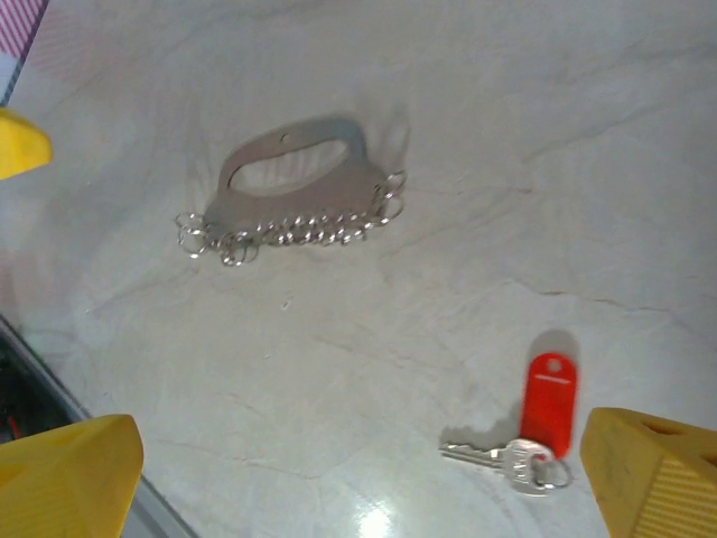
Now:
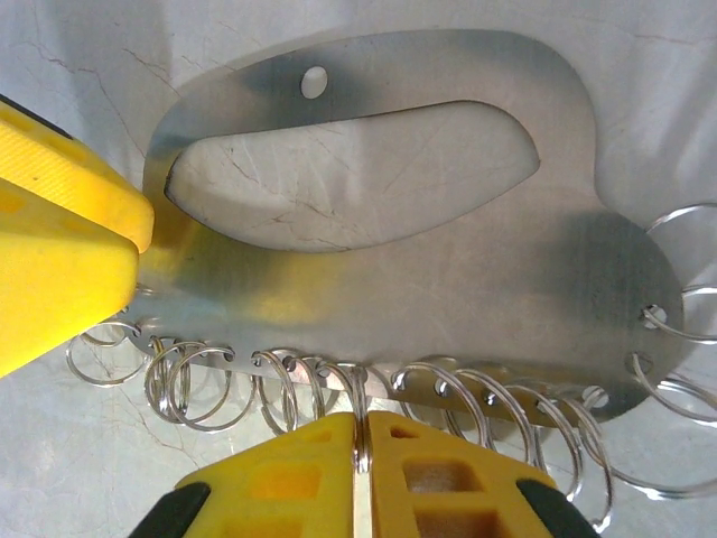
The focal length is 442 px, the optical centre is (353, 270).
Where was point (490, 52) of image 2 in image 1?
[334, 125]
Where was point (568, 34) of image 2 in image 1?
[354, 118]
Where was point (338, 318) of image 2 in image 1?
[291, 215]
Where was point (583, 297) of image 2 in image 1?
[362, 186]
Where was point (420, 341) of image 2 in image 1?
[318, 214]
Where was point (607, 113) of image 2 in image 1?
[364, 136]
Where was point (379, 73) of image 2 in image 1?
[303, 135]
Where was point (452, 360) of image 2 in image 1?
[327, 216]
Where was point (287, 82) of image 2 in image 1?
[274, 142]
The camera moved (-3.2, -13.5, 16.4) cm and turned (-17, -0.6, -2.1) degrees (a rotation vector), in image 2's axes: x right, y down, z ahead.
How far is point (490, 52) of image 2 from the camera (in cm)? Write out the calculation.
In image 1: (334, 125)
Lens distortion: small
With the camera's turn undone = (334, 125) rotated by (17, 0.6, 2.1) degrees = (345, -42)
Parallax in x = 345 − 490 = -145 px
Pixels from centre = 345 − 353 = -8 px
Depth = (focal length × move right − pixels from centre × move ahead) / parallax = (442 × (-3.2) − (-8) × 16.4) / (-145) = (-1414.4 − (-131.2)) / (-145) = -1283.2 / (-145) = 8.8 cm
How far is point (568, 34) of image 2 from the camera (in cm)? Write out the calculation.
In image 1: (354, 118)
Lens distortion: small
With the camera's turn undone = (354, 118) rotated by (17, 0.6, 2.1) degrees = (368, -51)
Parallax in x = 368 − 568 = -200 px
Pixels from centre = 368 − 353 = 15 px
Depth = (focal length × move right − pixels from centre × move ahead) / parallax = (442 × (-3.2) − 15 × 16.4) / (-200) = (-1414.4 − 246) / (-200) = -1660.4 / (-200) = 8.3 cm
